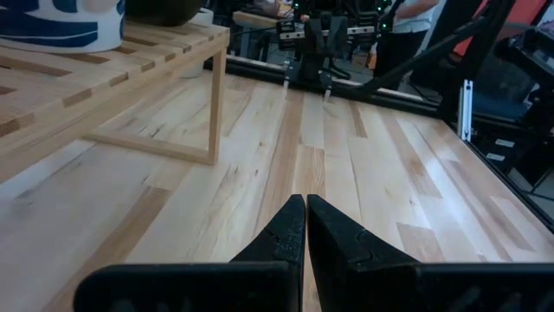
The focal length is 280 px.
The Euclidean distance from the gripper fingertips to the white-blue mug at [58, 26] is 0.15 meters.
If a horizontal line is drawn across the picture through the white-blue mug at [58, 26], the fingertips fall below it.
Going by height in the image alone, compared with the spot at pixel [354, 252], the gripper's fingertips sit higher.
